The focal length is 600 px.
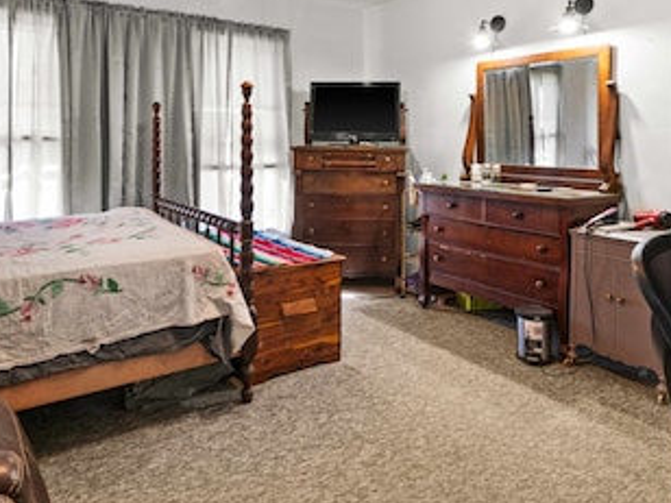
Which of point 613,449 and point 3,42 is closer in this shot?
point 613,449

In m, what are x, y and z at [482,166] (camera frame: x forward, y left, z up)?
(4.38, -1.07, 0.63)

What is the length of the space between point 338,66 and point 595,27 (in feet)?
8.01

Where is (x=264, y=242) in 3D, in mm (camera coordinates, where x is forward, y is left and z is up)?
(3483, 411, 57)

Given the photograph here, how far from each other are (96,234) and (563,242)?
2.46 metres

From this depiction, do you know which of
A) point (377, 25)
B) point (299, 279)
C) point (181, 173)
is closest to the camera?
point (299, 279)

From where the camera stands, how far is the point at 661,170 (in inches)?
137

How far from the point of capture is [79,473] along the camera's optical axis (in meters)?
2.24

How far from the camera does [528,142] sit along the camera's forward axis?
419 cm

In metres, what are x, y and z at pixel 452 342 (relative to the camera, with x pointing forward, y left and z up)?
(3.70, -0.70, -0.55)

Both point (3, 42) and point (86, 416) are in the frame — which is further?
point (3, 42)

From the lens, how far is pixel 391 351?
352 centimetres

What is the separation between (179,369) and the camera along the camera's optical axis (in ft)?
8.61

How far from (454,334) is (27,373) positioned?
8.21 ft

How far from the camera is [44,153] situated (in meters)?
4.11

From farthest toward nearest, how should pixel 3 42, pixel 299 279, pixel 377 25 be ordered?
pixel 377 25 → pixel 3 42 → pixel 299 279

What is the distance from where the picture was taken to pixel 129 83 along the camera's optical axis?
4.33m

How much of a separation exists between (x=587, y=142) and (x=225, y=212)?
2800mm

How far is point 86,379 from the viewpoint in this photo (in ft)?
7.84

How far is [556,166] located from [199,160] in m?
2.64

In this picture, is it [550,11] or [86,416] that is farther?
[550,11]

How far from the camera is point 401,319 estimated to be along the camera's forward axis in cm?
421

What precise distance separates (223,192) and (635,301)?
3.17 meters
